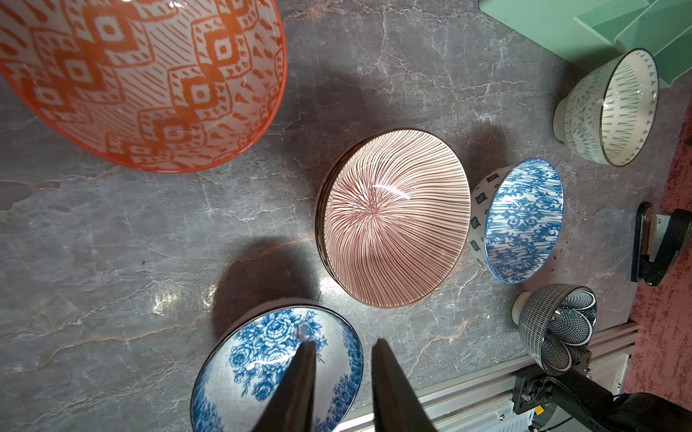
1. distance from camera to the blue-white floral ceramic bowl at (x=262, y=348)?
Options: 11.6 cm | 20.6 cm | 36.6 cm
20.6 cm
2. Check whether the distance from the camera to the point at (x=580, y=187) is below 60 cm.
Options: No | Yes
Yes
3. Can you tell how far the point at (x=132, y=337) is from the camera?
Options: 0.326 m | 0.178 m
0.178 m
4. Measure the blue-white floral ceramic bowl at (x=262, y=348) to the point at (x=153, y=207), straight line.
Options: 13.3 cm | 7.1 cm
13.3 cm
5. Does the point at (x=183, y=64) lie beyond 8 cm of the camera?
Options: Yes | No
Yes
